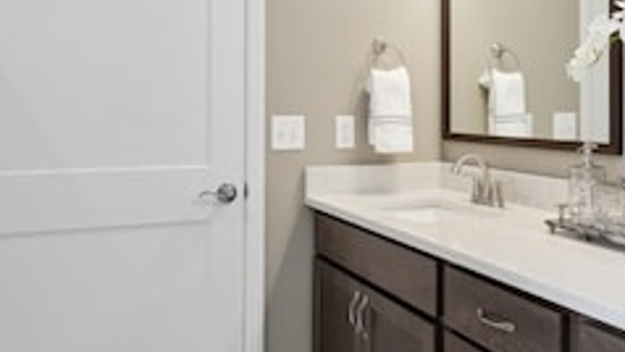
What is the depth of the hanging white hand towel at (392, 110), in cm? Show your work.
Edges: (389, 67), (392, 154)
Actual size ~ 30.4 cm
Size in pixels = sqrt((392 - 389)**2 + (154 - 67)**2) = 87 px
Focal length ~ 710 px
Depth = focal length * actual size / size in pixels = 710 * 30.4 / 87 = 248.1 cm
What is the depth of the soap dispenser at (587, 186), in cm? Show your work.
Edges: (595, 145), (573, 214)
Actual size ~ 19.1 cm
Size in pixels = sqrt((595 - 573)**2 + (214 - 145)**2) = 72 px
Depth = focal length * actual size / size in pixels = 710 * 19.1 / 72 = 188.3 cm
